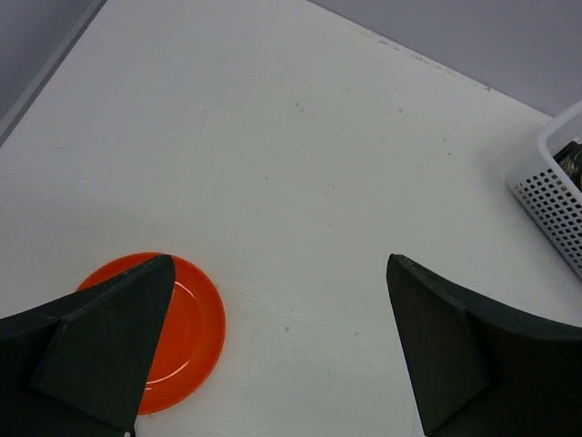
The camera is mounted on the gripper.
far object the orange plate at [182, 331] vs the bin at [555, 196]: the bin
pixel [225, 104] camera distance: 48.2 cm
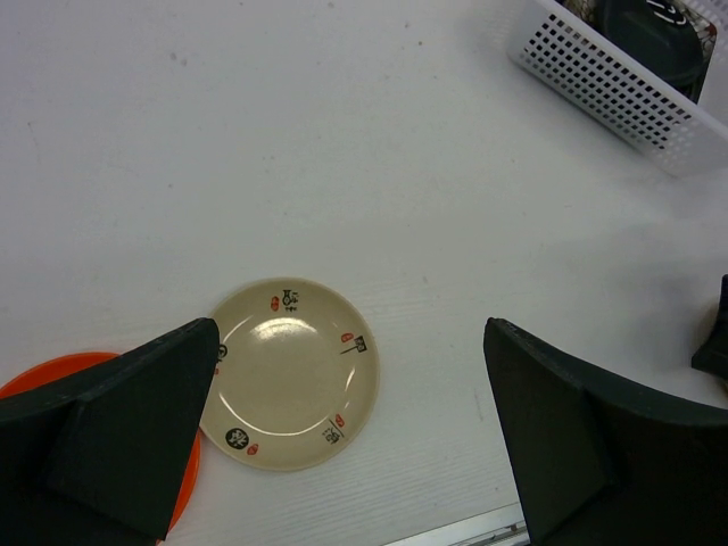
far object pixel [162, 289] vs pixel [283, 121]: pixel [283, 121]
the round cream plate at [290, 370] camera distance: 36.4 cm
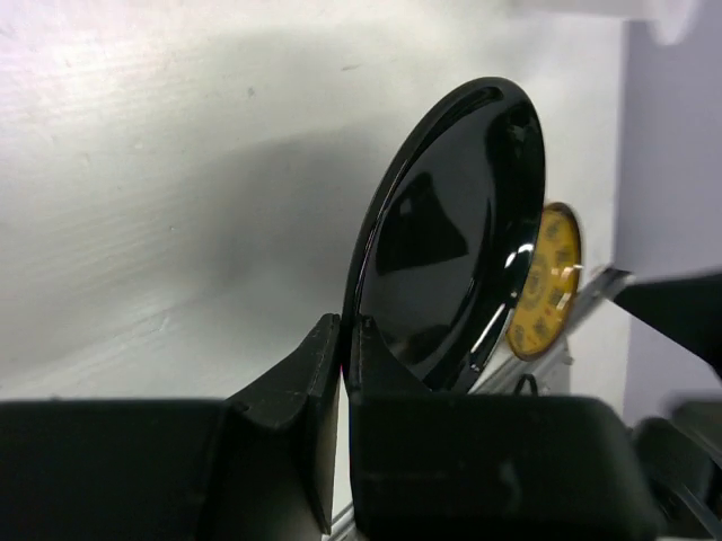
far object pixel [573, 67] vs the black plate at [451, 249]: pixel [573, 67]
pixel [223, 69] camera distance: 18.6 cm
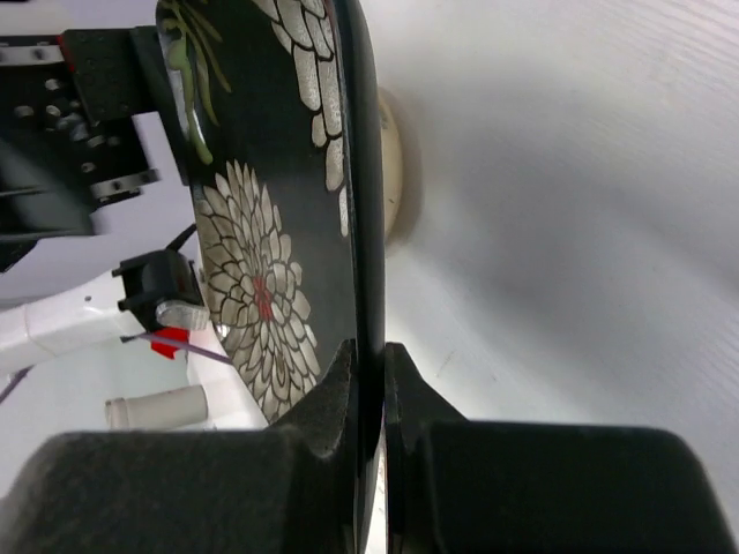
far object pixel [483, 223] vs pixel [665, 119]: pixel [483, 223]
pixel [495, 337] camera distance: 28.5 cm
